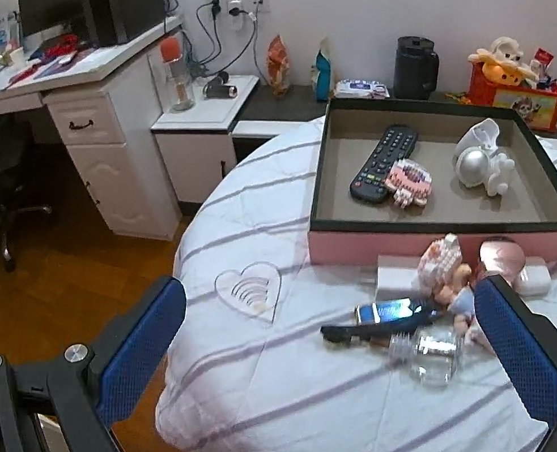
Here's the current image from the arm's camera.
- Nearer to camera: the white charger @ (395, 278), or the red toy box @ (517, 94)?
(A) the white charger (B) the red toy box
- (A) the white charger
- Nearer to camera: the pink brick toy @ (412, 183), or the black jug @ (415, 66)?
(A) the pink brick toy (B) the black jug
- (A) the pink brick toy
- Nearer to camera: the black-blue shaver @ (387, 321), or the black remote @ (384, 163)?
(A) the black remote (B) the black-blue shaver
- (B) the black-blue shaver
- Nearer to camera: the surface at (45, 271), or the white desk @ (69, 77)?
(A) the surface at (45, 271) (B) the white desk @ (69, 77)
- (B) the white desk @ (69, 77)
